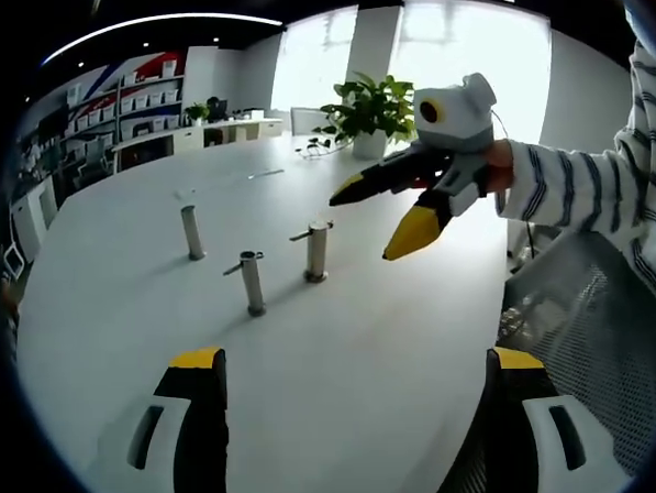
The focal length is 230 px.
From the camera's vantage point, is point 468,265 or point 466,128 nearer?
point 466,128

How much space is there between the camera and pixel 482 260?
325 millimetres

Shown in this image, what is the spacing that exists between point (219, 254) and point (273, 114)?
4.40 metres

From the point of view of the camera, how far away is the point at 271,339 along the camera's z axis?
0.612 ft

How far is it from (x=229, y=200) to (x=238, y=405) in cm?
37.2

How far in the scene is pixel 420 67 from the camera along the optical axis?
1886 mm

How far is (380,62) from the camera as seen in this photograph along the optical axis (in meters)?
2.07

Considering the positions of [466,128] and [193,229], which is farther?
[193,229]

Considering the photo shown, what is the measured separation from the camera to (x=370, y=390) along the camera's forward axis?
0.503 ft

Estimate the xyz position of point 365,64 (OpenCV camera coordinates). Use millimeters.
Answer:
(394, -2258, 2204)

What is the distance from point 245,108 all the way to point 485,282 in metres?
5.44

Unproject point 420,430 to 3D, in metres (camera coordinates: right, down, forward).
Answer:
(0.064, 0.136, 0.121)

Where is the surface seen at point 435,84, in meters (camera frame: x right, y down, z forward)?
(1.115, -1.785, 1.874)

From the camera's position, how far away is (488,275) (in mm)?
289

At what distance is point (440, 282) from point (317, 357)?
185 mm

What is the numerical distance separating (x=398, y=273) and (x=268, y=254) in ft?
0.54

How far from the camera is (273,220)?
364 millimetres

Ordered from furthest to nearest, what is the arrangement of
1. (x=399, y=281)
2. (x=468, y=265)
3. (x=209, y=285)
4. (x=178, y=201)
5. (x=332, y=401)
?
(x=178, y=201) → (x=468, y=265) → (x=399, y=281) → (x=209, y=285) → (x=332, y=401)

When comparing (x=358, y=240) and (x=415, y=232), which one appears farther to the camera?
(x=358, y=240)

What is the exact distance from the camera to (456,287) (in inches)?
10.33

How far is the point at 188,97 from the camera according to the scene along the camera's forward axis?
356.6cm

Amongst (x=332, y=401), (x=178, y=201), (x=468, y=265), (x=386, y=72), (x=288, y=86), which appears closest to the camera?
(x=332, y=401)

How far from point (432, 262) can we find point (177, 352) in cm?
32.6
